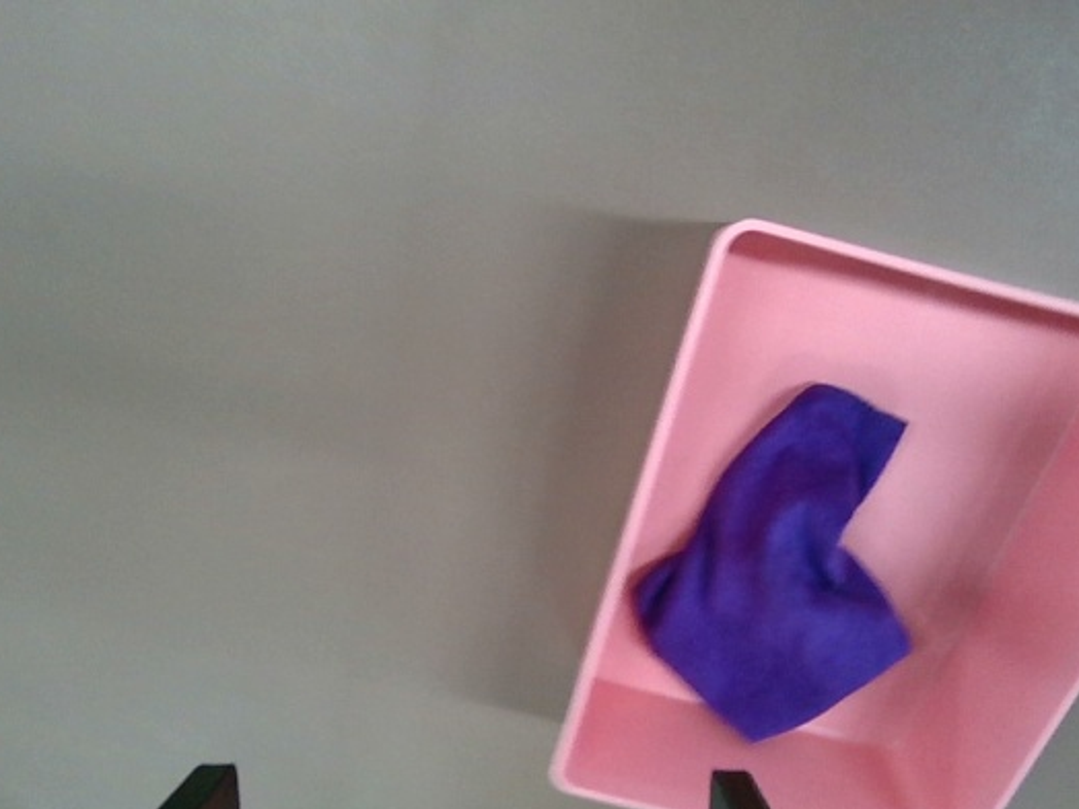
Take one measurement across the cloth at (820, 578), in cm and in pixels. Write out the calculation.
True size ≈ 15.2 cm
Opposite edges: (720, 477), (900, 658)
Size in pixels = √((900 − 720)² + (658 − 477)²) = 255 px
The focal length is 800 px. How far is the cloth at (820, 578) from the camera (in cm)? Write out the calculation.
Depth = focal length × true size / size in pixels = 800 × 15.2 / 255 = 47.7 cm
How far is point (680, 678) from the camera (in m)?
0.52
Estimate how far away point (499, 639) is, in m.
0.54
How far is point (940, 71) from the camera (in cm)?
37.8
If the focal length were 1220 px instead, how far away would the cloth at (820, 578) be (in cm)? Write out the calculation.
Depth = focal length × true size / size in pixels = 1220 × 15.2 / 255 = 72.7 cm
